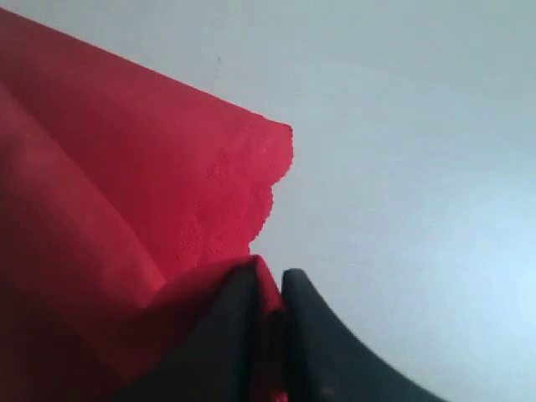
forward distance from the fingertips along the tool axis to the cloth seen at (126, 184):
7.7 cm
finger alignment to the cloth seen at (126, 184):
6.4 cm left; 0.8 cm up
